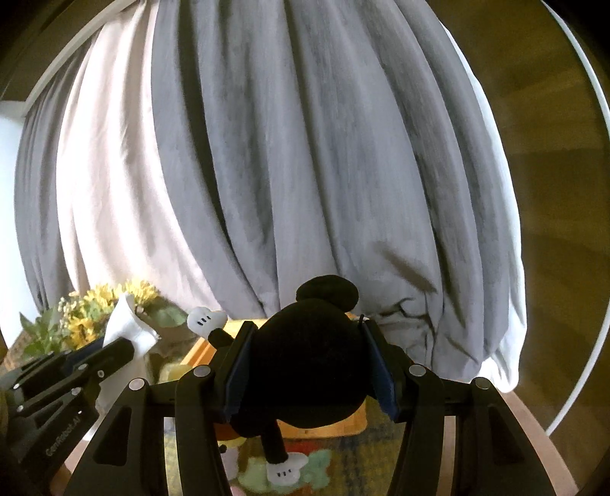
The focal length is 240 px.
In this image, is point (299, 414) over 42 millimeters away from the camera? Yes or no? Yes.
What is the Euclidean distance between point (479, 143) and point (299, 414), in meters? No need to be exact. About 0.39 meters.
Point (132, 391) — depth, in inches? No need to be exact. About 2 inches.
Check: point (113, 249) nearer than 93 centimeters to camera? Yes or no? Yes.
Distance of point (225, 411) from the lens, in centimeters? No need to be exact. About 6 centimeters.
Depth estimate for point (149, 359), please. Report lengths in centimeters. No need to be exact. About 43 centimeters.
